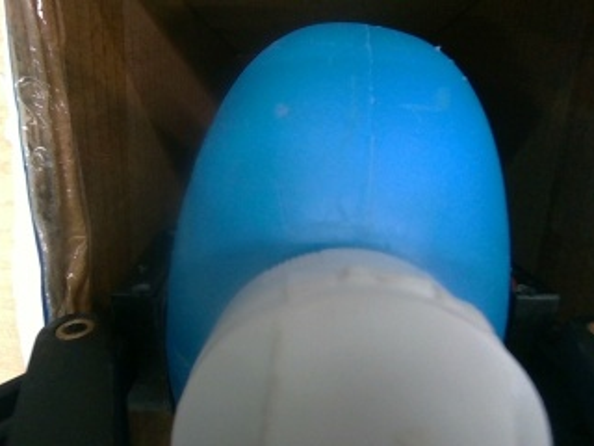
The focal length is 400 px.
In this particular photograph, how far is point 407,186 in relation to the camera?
79mm

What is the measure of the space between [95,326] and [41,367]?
1.2cm

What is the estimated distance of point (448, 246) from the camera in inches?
3.21

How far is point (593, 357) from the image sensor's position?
0.237 ft

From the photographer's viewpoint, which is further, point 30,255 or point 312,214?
point 30,255

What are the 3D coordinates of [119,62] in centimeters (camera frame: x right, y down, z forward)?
(-3.8, -3.4, 8.3)

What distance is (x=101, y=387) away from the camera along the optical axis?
64 millimetres

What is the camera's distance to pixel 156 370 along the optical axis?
87 mm

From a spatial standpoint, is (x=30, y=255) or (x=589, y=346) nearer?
(x=589, y=346)

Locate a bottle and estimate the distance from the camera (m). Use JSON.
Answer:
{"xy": [342, 168], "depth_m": 0.077}

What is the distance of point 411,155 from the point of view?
0.080m

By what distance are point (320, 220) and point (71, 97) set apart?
0.160 ft

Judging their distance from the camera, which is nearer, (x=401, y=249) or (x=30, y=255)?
(x=401, y=249)

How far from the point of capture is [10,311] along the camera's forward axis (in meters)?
0.264

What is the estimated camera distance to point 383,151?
0.078m

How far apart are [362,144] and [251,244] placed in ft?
0.094

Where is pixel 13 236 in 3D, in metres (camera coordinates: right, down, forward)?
(-0.186, 0.009, 0.252)
